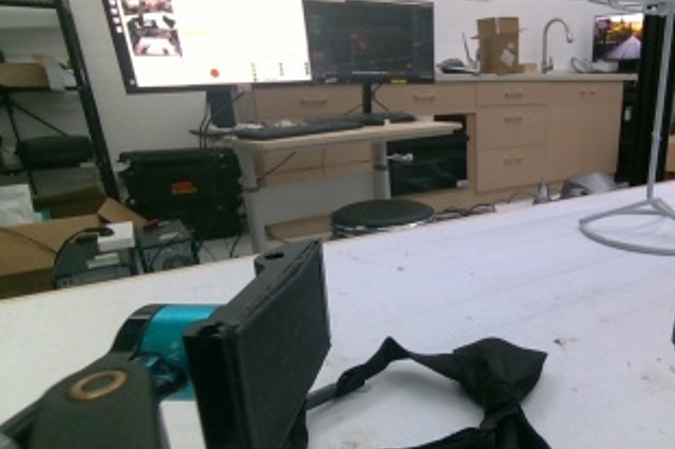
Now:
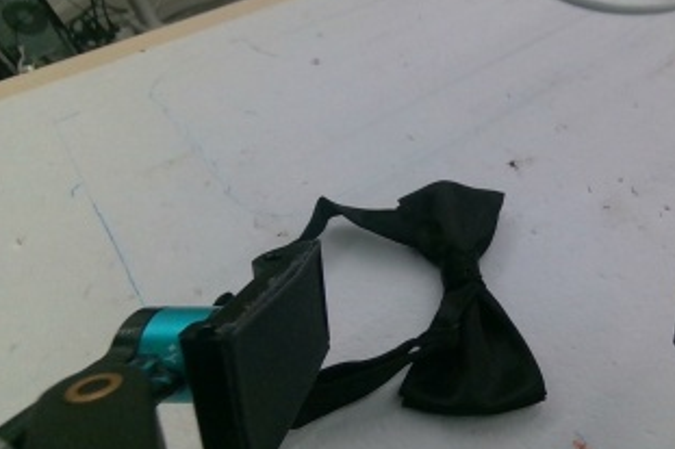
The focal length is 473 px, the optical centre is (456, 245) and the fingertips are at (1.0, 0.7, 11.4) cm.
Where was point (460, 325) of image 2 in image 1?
[496, 436]
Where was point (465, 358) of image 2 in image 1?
out of view
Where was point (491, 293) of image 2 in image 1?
[527, 419]
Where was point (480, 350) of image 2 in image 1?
out of view
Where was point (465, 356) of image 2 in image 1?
out of view
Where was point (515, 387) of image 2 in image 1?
out of view
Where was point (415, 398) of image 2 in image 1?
out of view
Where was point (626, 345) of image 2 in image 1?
out of view
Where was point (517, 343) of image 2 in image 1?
out of view
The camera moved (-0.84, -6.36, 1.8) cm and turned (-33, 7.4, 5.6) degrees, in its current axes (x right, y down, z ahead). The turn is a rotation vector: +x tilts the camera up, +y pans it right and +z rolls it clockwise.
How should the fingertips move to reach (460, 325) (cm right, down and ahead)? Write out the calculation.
In image 1: (496, 436)
Lens distortion: small
Without the rotation = (496, 436) rotated by (33, -7.4, -5.6) degrees = (437, 151)
Shift in y = 151 − 325 = -174 px
Pixels from centre = 151 − 245 = -94 px
Depth = (focal length × move down − pixels from centre × move ahead) ÷ shift = (473 × (-6.36) − (-94) × 1.8) ÷ (-174) = (-3008.28 − (-169.2)) ÷ (-174) = -2839.08 ÷ (-174) = 16.3 cm
Right of the camera = (x − centre x) × depth ÷ focal length = (460 − 456) × 16.3 ÷ 473 = 0.1 cm
Down from the camera = (y − centre y) × depth ÷ focal length = (325 − 245) × 16.3 ÷ 473 = 2.8 cm
From the fingertips = (right, down, depth) − fingertips = (0.1, 2.8, 16.3) − (1.0, 0.7, 11.4) = (-0.9, 2.1, 4.9) cm
Between the fingers? no
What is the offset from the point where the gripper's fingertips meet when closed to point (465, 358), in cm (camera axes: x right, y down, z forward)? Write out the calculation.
In image 1: out of view, so can't triangulate
Depth by eye ≈ 16.3 cm
Right of the camera = (x − centre x) × depth ÷ focal length = (465 − 456) × 16.3 ÷ 473 = 0.3 cm
Down from the camera = (y − centre y) × depth ÷ focal length = (358 − 245) × 16.3 ÷ 473 = 3.9 cm
From the fingertips = (right, down, depth) − fingertips = (0.3, 3.9, 16.3) − (1.0, 0.7, 11.4) = (-0.7, 3.2, 4.9) cm
Between the fingers? no
